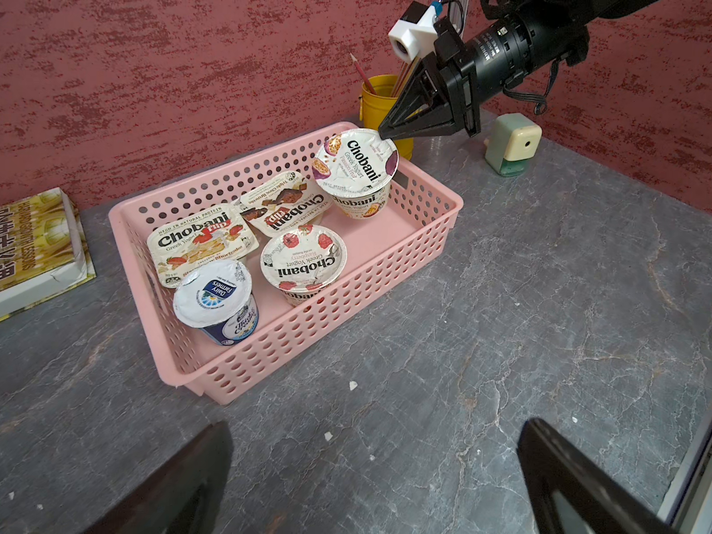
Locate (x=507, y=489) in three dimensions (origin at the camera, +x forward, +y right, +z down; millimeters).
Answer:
(246, 129, 176)

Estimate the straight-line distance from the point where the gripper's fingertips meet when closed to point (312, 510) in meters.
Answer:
0.208

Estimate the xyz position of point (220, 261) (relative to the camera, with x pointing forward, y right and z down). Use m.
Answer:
(0.325, -0.141, -0.005)

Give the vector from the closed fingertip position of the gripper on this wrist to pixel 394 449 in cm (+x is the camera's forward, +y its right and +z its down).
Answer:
(17.5, 2.9, 10.5)

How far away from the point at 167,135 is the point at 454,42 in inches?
18.97

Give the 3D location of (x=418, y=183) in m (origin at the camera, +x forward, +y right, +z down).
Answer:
(0.397, 0.084, -0.105)

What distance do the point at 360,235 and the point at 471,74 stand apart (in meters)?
0.234

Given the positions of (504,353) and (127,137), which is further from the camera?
(127,137)

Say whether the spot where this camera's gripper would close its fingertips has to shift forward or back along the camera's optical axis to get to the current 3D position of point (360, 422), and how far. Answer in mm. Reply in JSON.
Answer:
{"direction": "forward", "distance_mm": 190}

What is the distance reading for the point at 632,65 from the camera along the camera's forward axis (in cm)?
49.0

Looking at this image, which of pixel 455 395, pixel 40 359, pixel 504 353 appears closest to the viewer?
pixel 455 395

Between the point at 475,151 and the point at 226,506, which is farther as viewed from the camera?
the point at 475,151

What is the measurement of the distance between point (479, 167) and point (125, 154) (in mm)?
603

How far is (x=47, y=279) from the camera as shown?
37.8 cm

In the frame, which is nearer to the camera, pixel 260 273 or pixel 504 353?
pixel 504 353

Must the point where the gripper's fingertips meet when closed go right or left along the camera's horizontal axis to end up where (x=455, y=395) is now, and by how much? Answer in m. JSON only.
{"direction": "right", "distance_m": 0.094}

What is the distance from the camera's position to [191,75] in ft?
1.619

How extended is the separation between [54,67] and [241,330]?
41.5cm

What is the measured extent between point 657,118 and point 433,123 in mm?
502

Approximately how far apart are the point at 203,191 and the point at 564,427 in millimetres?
482

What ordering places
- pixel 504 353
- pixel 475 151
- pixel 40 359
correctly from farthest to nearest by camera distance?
1. pixel 475 151
2. pixel 40 359
3. pixel 504 353

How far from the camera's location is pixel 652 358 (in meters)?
0.306

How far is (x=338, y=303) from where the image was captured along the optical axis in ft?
1.029

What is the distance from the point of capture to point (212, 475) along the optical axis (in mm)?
88

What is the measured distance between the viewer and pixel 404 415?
0.287 meters

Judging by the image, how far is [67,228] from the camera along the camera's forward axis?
0.416 metres

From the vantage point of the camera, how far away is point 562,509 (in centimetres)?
7.6
